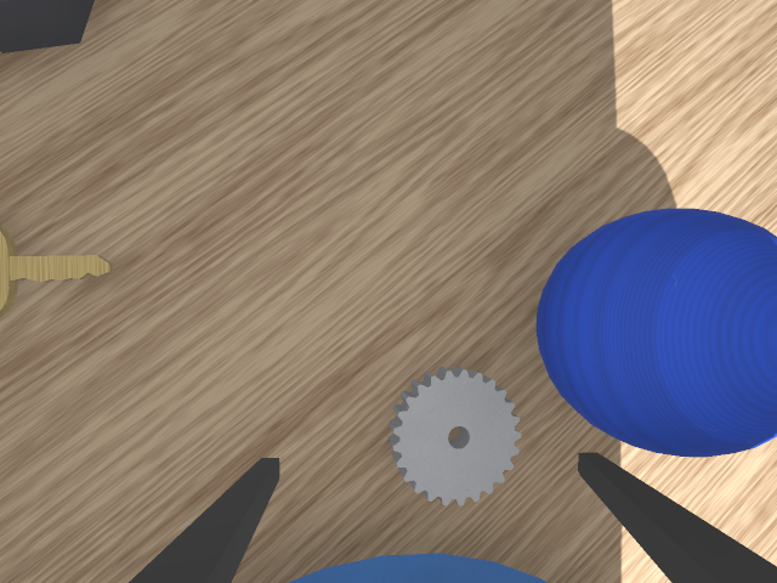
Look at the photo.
Q1. Where does the ball sit laterally compared with the fingertips (mm)? A rough figure will do. Write numbers in words.
A1. forty-three millimetres to the right

Q2. Where does the gear sit laterally compared with the fingertips (mm)? A rough figure will do. Write numbers in words.
A2. twelve millimetres to the right

Q3. Where does the spot at pixel (667, 51) sit laterally compared with the fingertips (mm)? A rough figure will do. Write numbers in words.
A3. eighty-seven millimetres to the right

Q4. Where does the spot at pixel (288, 485) sit laterally compared with the fingertips (mm)? A rough figure will do. Write numbers in words.
A4. thirty-nine millimetres to the left

Q5. Where does the spot at pixel (171, 207) sit laterally compared with the fingertips (mm)? A rough figure will do. Write numbers in words.
A5. seventy millimetres to the left

Q6. Going 30 millimetres along the direction the fingers point: short of the spot at pixel (288, 485) still? (Y/N)
A6. N

Q7. The spot at pixel (171, 207) - up or down from the tool axis in the wrist image?
A7. up

